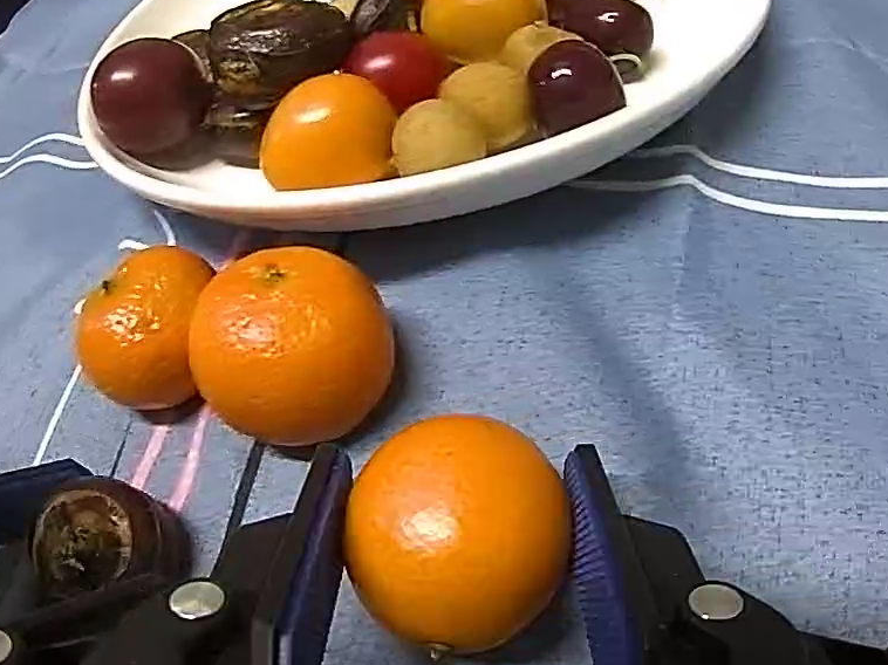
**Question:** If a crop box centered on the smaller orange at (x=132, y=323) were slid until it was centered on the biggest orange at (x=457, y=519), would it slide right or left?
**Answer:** Right.

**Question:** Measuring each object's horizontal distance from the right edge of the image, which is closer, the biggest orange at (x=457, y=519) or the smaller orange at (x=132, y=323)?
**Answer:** The biggest orange.

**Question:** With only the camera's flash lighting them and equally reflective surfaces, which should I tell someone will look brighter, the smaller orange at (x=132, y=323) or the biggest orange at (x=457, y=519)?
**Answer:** The biggest orange.

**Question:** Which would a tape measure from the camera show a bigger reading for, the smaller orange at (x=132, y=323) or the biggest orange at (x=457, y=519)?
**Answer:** The smaller orange.

